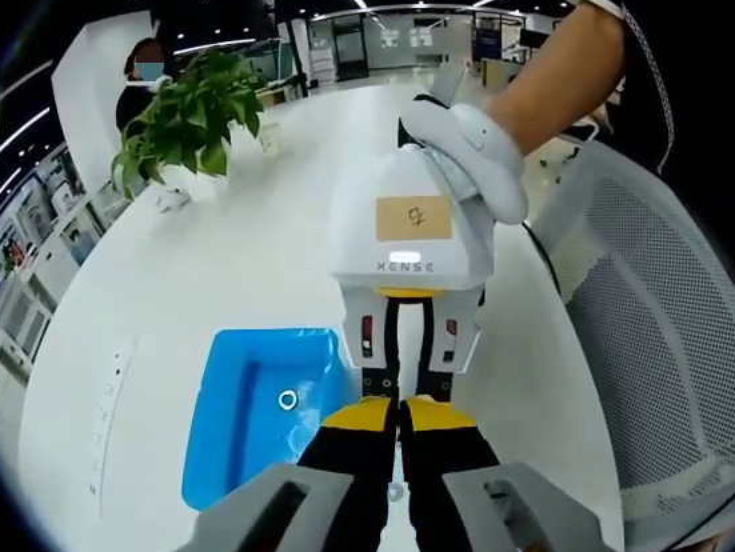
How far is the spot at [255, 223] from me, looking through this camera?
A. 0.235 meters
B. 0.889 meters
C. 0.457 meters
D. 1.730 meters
C
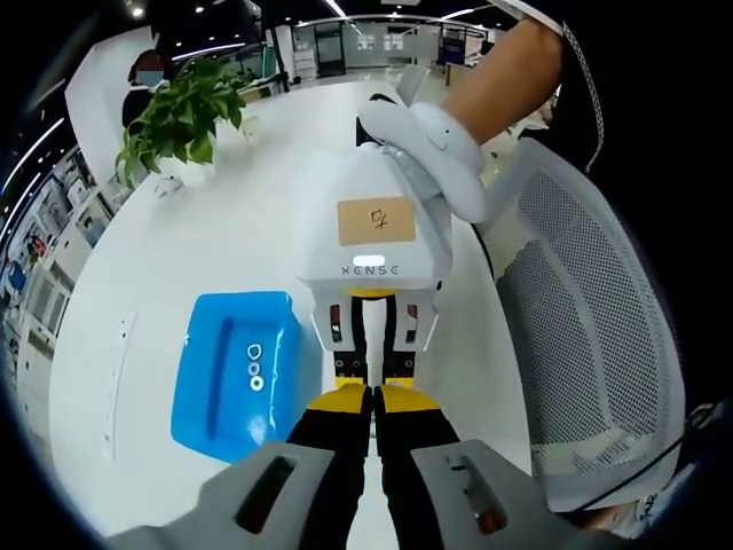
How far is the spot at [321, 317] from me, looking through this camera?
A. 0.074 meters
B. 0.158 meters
B
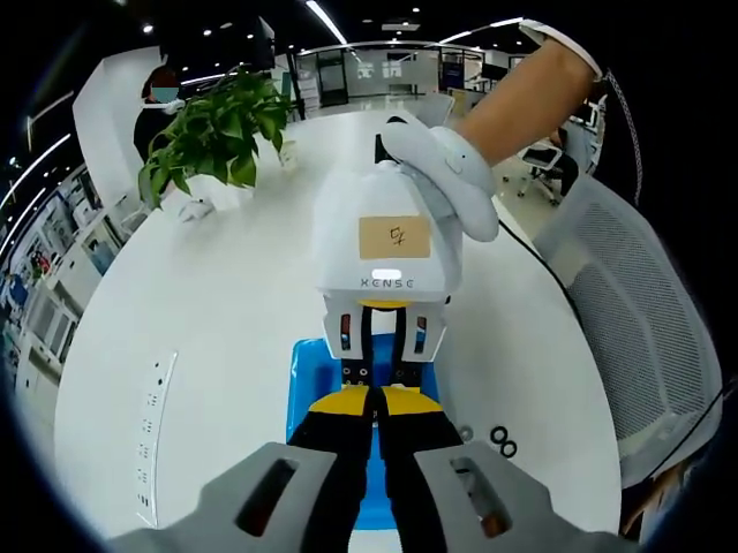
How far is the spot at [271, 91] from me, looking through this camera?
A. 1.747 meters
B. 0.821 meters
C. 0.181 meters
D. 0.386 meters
D
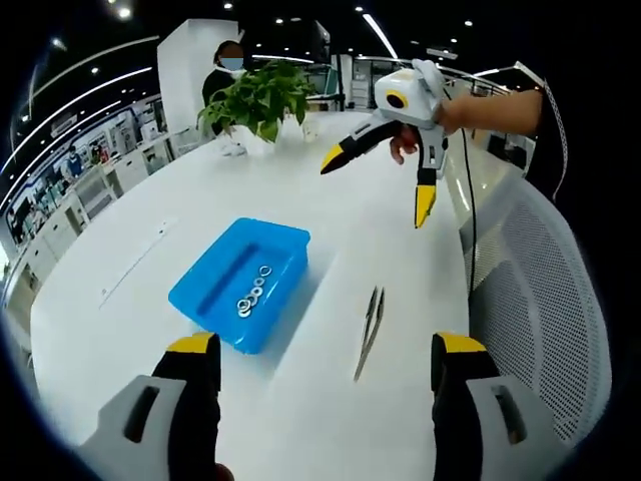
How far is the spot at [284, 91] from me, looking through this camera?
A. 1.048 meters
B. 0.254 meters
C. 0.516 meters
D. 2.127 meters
C
